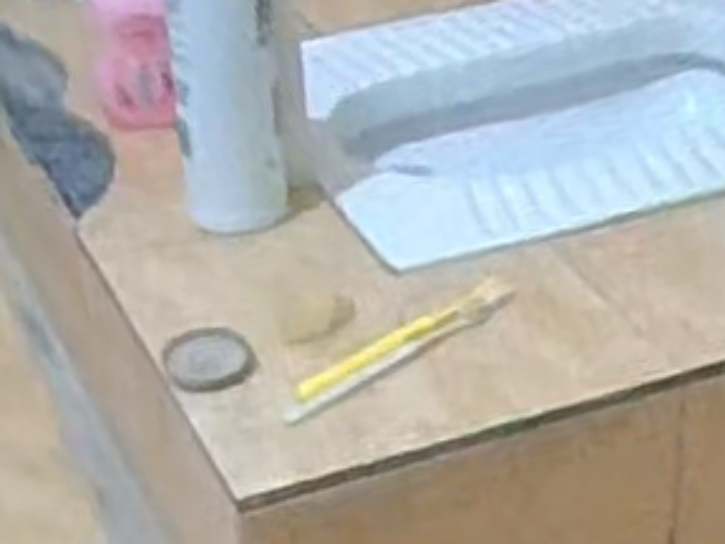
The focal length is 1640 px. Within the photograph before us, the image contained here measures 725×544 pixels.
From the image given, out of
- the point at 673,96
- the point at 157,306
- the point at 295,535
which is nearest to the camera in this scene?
the point at 295,535

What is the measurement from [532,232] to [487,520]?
0.276 metres

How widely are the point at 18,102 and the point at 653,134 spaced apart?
56.4 cm

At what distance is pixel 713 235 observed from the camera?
1.180 metres

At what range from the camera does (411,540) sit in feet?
3.301

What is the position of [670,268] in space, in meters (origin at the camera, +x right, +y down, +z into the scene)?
(0.217, -0.002, 1.150)

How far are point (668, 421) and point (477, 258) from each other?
0.618 feet

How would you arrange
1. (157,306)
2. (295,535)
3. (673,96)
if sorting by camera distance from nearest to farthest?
(295,535)
(157,306)
(673,96)

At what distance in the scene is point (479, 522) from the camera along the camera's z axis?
1.011 meters

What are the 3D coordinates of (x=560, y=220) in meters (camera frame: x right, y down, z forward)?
(0.148, -0.038, 1.228)

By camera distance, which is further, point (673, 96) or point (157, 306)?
point (673, 96)

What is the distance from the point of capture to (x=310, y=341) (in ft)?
3.519

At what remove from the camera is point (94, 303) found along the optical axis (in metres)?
1.226

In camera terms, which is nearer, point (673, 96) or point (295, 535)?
point (295, 535)

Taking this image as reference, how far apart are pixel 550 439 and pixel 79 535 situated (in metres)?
0.370

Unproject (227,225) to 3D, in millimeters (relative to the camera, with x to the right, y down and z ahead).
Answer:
(-98, -34, 1204)

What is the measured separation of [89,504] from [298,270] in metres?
0.235

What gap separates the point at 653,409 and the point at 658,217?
0.593 feet

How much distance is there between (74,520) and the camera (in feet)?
3.941

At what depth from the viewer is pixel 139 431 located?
116.3cm

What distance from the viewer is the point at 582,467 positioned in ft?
3.440

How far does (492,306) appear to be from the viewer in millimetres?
1099
